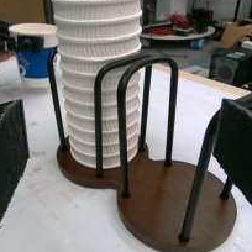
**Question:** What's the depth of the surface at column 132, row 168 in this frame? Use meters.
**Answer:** The camera is 0.287 m from the surface at column 132, row 168.

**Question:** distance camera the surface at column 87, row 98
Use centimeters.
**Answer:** It's roughly 24.3 cm from the lens.

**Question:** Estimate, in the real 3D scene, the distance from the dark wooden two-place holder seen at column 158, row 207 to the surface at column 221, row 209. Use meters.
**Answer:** Just about 0.055 m.

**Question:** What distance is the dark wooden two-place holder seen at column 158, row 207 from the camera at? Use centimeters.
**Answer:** Looks like 24.3 cm.

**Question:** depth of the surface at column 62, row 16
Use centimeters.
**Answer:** It's about 21.7 cm away.

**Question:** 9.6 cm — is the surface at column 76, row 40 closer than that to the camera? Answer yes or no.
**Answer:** no

